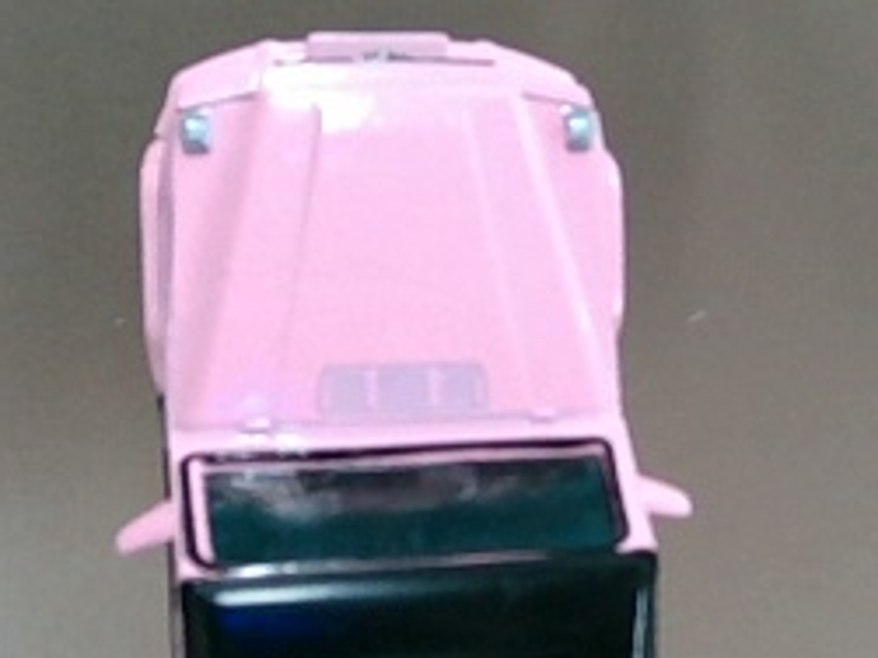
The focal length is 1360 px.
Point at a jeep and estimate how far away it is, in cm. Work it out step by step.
Pixel: (393, 516)
Edge pixels: (173, 605), (652, 605)
Apparent size = 652 − 173 = 479 px
Physical size ≈ 4.6 cm
Depth = focal length × physical size ÷ apparent size = 1360 × 4.6 ÷ 479 = 13.1 cm
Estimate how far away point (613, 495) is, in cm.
13.9
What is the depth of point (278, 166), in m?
0.141
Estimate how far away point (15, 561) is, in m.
0.253
